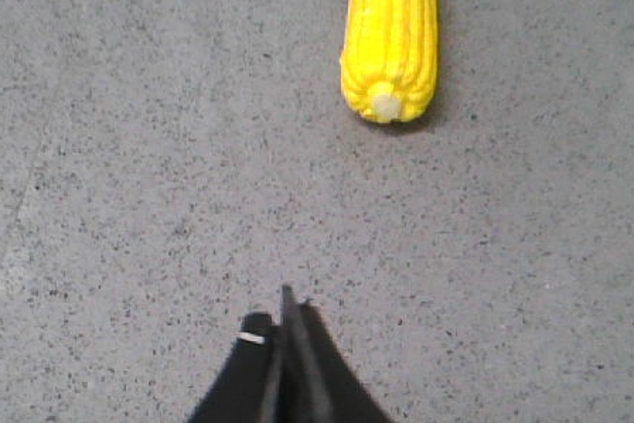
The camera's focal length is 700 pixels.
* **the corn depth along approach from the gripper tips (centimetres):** 25.0
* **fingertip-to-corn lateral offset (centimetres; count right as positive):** +5.5
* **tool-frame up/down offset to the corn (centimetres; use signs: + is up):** +0.4
